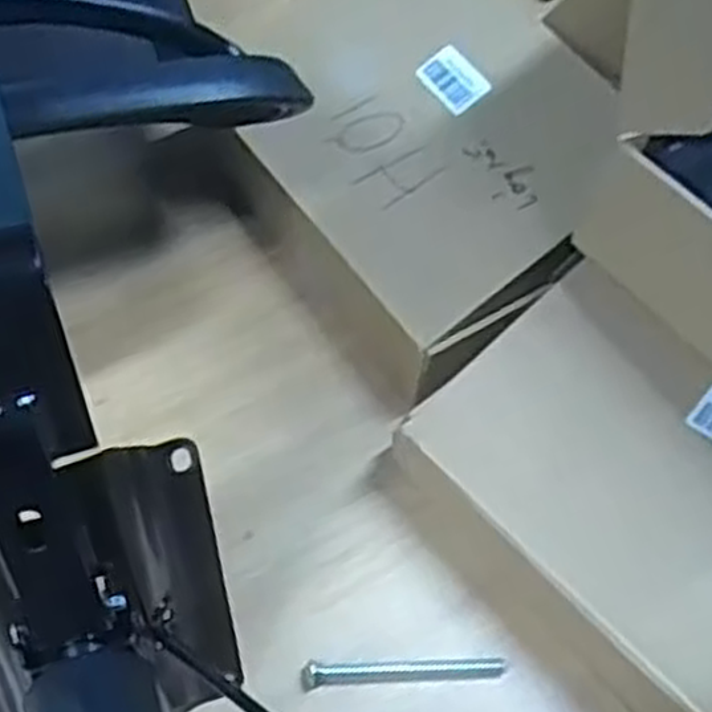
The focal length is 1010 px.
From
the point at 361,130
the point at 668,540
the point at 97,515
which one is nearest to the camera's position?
the point at 97,515

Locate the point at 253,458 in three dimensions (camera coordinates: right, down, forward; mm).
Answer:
(-72, 72, 702)

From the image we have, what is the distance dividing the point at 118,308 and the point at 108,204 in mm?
87

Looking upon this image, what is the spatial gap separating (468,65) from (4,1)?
12.52 inches

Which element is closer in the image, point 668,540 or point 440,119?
point 668,540

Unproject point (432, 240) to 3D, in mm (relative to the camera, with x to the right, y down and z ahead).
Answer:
(50, -76, 701)

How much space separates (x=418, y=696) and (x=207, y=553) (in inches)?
7.03

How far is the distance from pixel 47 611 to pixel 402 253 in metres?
0.358

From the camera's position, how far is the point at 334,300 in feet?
2.478

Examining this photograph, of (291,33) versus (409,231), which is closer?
(409,231)

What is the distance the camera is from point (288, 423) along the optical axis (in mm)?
719

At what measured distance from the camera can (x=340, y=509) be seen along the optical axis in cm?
66.8

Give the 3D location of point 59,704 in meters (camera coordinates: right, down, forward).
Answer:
(-0.142, 0.167, 0.457)

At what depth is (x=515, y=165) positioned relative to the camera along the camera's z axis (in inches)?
27.57

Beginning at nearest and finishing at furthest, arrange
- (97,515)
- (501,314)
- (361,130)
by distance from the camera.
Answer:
(97,515) < (501,314) < (361,130)

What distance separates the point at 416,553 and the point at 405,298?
6.65 inches

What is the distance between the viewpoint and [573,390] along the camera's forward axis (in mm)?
637

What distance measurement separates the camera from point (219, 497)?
681mm

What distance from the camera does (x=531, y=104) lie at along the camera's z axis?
713 millimetres

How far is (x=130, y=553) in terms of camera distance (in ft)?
1.613

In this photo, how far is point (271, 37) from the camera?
2.561 feet

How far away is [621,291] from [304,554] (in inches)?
9.97

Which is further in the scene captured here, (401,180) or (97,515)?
(401,180)
